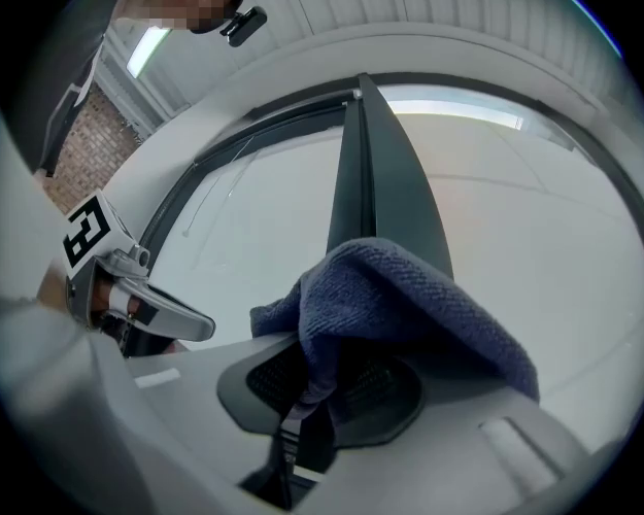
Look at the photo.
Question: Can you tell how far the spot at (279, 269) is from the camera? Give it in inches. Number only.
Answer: 10.4

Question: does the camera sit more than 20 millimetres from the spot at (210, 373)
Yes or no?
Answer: yes

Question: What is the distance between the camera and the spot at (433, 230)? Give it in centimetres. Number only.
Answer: 12.0

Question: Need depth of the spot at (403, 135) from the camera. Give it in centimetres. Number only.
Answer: 18.3

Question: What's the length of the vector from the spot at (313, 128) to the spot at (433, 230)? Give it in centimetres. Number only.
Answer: 57.5

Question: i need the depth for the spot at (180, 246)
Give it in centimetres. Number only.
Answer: 43.2

